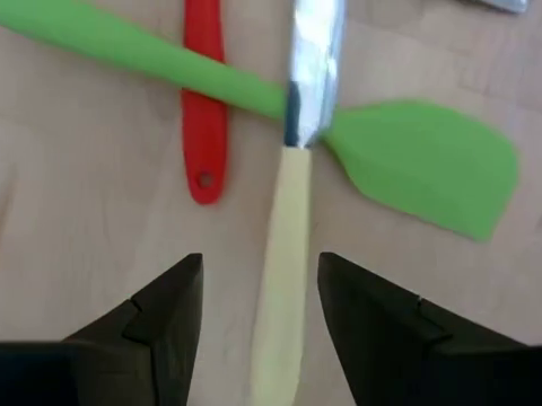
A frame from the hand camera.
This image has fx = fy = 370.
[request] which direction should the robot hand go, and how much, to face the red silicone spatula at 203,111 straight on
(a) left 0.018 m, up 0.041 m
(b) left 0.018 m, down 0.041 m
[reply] a
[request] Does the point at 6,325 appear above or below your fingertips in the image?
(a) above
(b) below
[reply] b
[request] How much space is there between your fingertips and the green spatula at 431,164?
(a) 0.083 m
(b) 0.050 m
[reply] a
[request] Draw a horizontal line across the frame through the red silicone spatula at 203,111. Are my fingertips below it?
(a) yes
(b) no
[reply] a
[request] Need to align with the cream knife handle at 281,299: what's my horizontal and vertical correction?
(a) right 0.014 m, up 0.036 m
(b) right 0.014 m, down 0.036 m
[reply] b
